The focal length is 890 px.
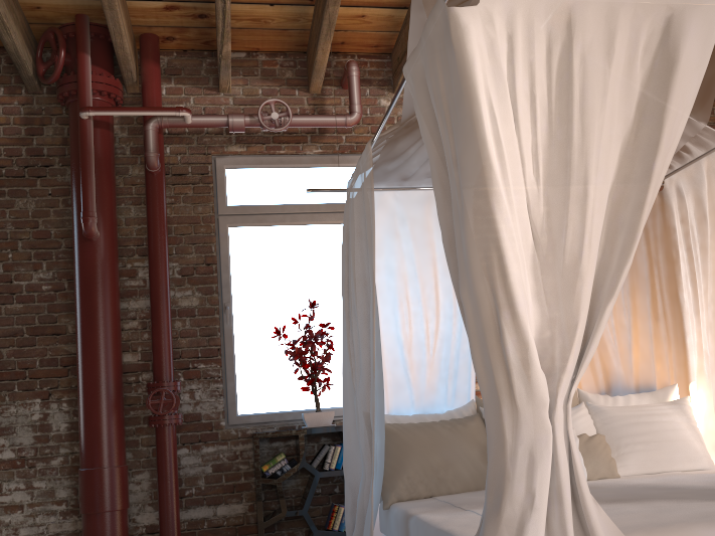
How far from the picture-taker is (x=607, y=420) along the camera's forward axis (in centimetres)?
449

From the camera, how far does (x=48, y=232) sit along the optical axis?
575 cm

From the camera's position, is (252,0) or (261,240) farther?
(261,240)

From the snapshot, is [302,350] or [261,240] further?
[261,240]

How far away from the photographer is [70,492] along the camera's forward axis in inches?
217

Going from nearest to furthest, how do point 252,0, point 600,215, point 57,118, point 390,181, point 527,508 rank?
1. point 527,508
2. point 600,215
3. point 390,181
4. point 252,0
5. point 57,118

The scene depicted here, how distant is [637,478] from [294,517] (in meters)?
2.40

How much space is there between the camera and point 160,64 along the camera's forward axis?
5.83 m

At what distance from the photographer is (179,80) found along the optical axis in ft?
19.8

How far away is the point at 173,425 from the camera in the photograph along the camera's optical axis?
214 inches

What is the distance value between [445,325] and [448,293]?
18cm

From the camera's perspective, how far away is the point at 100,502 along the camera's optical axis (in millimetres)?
5213

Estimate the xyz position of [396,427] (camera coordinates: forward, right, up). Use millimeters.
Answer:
(4365, 197, -792)

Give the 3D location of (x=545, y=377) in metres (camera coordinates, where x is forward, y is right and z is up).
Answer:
(2.39, 0.52, -0.30)

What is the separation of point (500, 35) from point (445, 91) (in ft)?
0.77

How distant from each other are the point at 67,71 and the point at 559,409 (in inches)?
169

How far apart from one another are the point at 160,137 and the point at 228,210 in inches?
25.2

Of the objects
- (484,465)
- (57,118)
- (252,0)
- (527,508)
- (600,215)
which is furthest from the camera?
(57,118)

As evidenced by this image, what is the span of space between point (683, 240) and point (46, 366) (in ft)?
12.7

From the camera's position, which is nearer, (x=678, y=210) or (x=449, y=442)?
(x=449, y=442)

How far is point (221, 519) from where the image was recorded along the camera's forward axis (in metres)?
5.59

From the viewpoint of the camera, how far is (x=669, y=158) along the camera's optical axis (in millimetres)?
2626

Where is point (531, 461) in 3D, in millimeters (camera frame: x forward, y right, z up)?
(2342, 471, -521)
